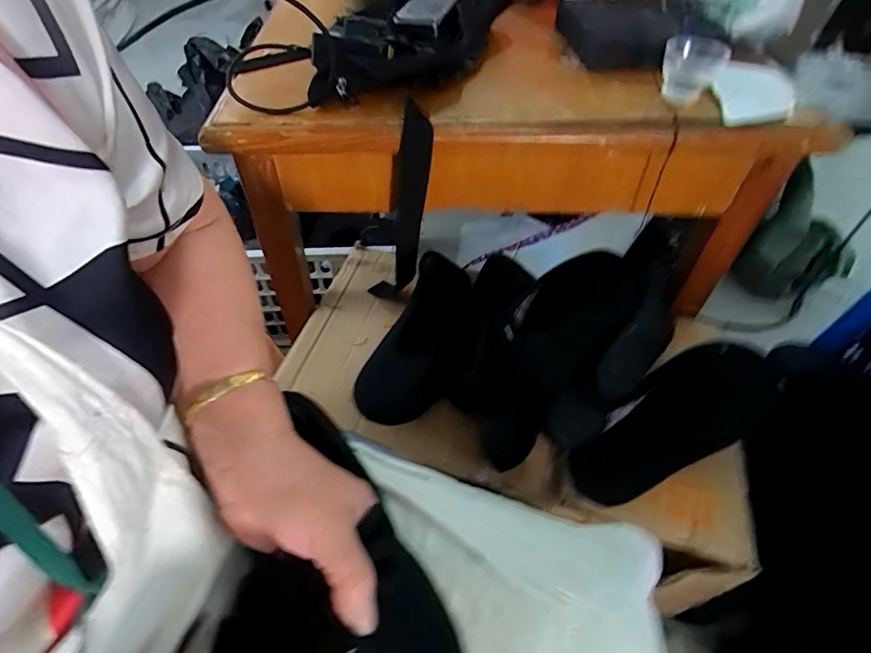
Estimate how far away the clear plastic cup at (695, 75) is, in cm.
46.9
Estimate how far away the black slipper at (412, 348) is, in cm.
58.1
